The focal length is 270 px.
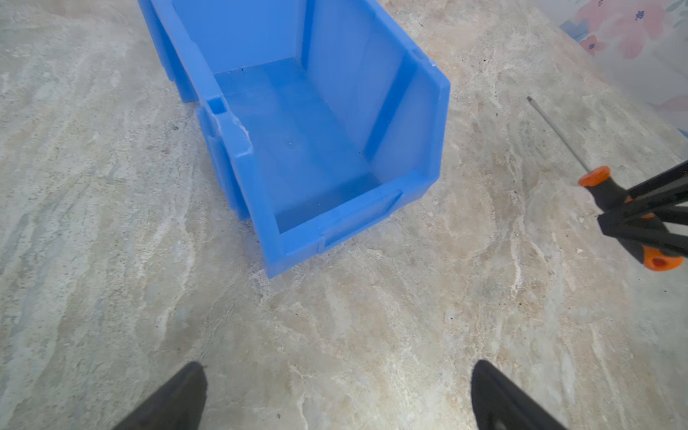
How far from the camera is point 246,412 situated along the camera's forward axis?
6.99 inches

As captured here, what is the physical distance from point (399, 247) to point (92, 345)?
23.4 centimetres

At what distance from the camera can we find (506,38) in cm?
44.9

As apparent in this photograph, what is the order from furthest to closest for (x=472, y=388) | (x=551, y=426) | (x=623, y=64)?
1. (x=623, y=64)
2. (x=472, y=388)
3. (x=551, y=426)

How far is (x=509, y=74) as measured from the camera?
1.337 ft

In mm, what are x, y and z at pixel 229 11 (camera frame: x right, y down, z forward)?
(-106, -177, 254)

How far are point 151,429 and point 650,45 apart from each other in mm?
808

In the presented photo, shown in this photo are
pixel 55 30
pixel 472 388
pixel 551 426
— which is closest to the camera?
pixel 551 426

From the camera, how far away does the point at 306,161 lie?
26.9 cm

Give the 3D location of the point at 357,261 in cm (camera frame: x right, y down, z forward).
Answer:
(1.1, 3.8, 23.9)

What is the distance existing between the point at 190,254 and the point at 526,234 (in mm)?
323

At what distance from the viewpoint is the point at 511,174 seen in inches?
12.74

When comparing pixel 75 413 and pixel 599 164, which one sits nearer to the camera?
pixel 75 413

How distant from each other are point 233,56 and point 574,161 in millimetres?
427

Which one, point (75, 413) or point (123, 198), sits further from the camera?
point (123, 198)

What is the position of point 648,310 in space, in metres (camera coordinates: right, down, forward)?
(0.310, 0.091, 0.284)

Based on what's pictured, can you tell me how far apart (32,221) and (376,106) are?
0.278 m

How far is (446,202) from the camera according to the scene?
287 millimetres

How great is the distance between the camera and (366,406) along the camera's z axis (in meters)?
0.195

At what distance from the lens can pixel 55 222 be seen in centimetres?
20.2

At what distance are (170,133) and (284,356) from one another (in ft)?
0.697

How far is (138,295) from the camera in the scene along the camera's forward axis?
0.193 m

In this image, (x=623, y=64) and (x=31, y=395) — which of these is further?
(x=623, y=64)
